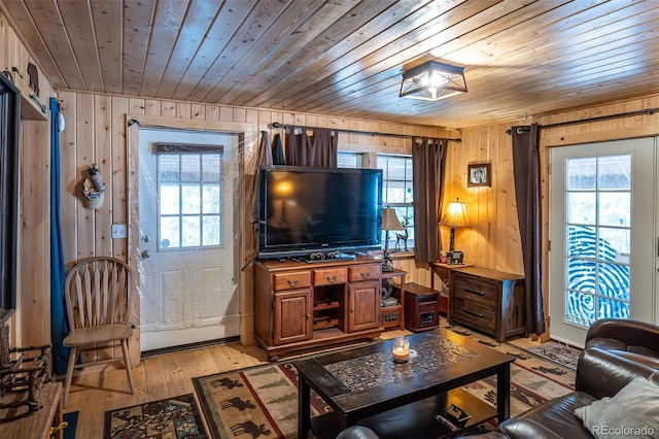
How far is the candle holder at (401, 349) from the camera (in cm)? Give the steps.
Opposite edges: (401, 336), (401, 363)
Physical size ≈ 16.3 cm
Size in pixels = 363 - 336 = 27 px
Focal length ≈ 410 px
Distance from the camera = focal length * physical size / size in pixels = 410 * 16.3 / 27 = 247.5 cm
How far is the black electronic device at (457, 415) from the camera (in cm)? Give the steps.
Opposite edges: (446, 407), (466, 423)
Physical size ≈ 13.9 cm
Size in pixels = sqrt((466 - 446)^2 + (423 - 407)^2) = 26 px
Distance from the camera = focal length * physical size / size in pixels = 410 * 13.9 / 26 = 219.2 cm
